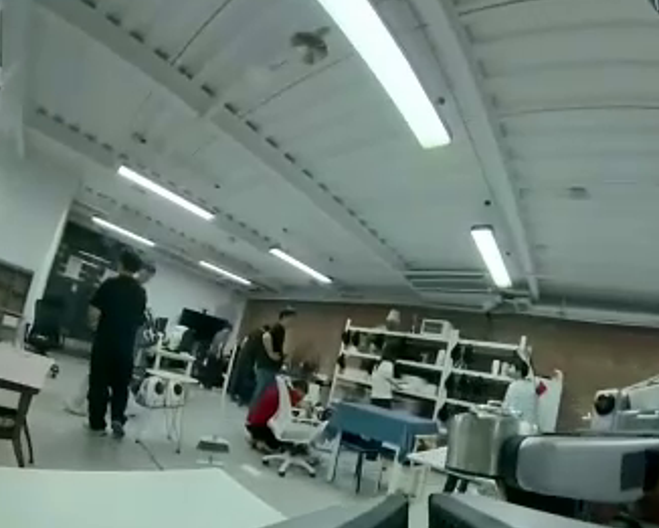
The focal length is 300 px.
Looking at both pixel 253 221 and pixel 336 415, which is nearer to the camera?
pixel 336 415

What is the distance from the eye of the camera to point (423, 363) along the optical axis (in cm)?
403.0

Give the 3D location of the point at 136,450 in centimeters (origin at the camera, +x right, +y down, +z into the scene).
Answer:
(-175.3, 143.9, 221.5)

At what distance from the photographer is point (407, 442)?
207.8cm

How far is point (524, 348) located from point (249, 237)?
14.589 ft

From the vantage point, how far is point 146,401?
3678 millimetres

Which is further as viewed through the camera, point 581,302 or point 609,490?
point 581,302

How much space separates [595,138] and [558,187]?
604mm

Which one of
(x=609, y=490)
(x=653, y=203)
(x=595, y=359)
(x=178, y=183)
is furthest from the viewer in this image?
(x=178, y=183)

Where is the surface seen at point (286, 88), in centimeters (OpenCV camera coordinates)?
(-36.5, -132.6, 233.0)

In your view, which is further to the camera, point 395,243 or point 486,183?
point 395,243

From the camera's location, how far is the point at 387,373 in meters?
4.21

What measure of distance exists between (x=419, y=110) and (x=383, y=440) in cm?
237.4

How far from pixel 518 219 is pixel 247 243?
410.5 cm

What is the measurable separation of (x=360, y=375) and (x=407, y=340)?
38.66 inches

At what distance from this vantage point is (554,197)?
2235 millimetres

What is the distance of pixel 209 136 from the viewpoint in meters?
3.14

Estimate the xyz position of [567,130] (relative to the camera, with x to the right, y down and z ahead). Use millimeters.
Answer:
(1497, -1010, 1669)

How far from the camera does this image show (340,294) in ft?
18.55

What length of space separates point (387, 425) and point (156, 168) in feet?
13.51

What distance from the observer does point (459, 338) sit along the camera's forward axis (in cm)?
394.2

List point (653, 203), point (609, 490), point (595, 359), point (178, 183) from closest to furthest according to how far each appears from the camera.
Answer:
point (609, 490) < point (653, 203) < point (595, 359) < point (178, 183)

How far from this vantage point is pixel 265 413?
2.91 meters
